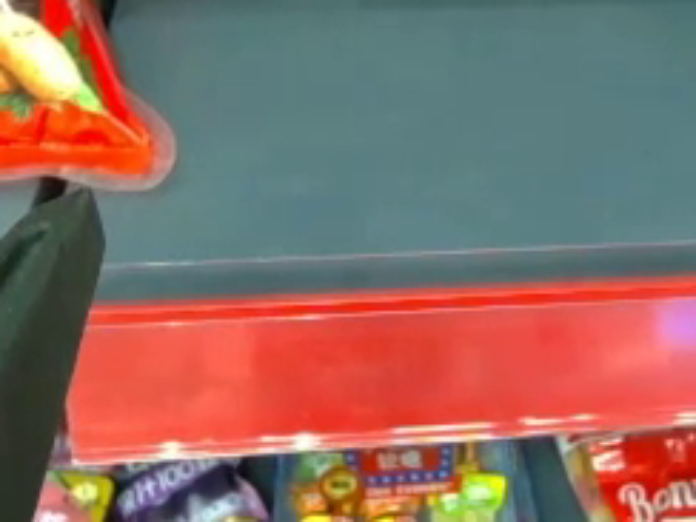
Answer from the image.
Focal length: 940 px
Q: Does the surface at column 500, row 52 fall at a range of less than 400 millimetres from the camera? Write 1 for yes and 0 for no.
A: 1
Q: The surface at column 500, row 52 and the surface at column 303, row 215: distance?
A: 99 millimetres
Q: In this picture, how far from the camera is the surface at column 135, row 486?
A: 633 millimetres
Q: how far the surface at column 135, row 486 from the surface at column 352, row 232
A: 448 millimetres
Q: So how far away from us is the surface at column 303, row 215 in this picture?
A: 244 millimetres
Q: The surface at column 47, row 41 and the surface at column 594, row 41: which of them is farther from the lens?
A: the surface at column 594, row 41
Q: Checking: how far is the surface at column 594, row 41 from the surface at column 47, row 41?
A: 169 millimetres
